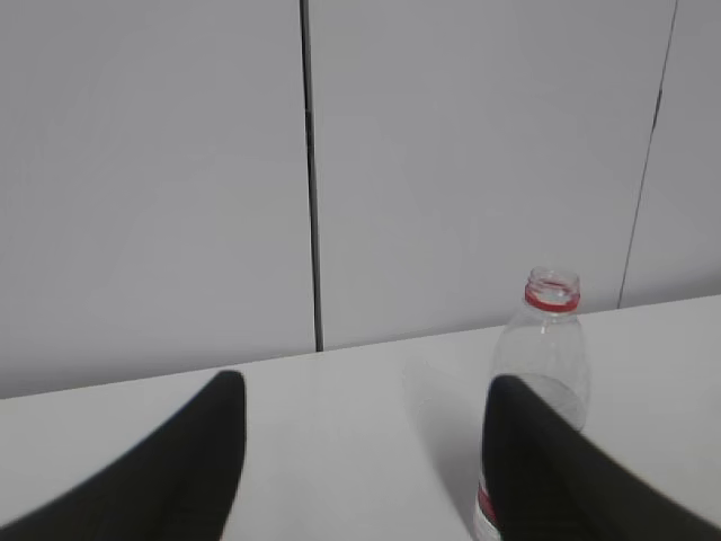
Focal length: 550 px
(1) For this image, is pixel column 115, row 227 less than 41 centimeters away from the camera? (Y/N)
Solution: N
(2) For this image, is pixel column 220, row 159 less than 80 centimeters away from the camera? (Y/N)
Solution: Y
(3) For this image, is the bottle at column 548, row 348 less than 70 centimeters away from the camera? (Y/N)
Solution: Y
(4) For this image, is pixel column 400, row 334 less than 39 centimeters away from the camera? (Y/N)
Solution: N
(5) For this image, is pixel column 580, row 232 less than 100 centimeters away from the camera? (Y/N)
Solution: Y
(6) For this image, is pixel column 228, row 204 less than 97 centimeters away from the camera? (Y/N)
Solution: Y
